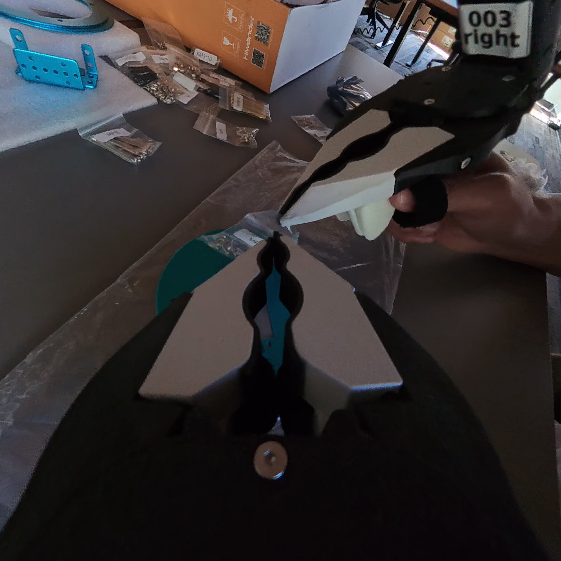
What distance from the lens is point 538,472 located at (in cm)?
19.7

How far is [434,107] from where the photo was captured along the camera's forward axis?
157mm

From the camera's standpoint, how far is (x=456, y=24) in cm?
184.0

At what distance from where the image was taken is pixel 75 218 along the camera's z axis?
182 mm

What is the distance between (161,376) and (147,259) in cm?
13.5

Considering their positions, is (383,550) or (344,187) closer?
(383,550)

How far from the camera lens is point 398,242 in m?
0.273

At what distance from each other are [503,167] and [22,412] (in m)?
0.332

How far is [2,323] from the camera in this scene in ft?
0.466

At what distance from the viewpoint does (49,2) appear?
0.282 meters

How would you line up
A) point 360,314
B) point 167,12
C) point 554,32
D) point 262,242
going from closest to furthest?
1. point 360,314
2. point 262,242
3. point 554,32
4. point 167,12

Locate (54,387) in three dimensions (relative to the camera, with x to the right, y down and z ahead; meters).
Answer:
(-0.109, 0.051, 0.136)

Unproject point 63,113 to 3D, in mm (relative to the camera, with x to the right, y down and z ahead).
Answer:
(-179, -139, 221)

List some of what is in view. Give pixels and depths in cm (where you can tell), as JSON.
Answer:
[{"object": "large clear plastic bag", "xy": [52, 365]}, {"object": "blue bracket", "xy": [52, 66], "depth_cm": 21.9}, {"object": "blue ring", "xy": [31, 5]}]

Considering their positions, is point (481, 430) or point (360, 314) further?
point (360, 314)

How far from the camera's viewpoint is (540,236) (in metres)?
0.255

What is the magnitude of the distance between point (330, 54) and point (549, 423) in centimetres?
57.2

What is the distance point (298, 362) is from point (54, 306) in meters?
0.152
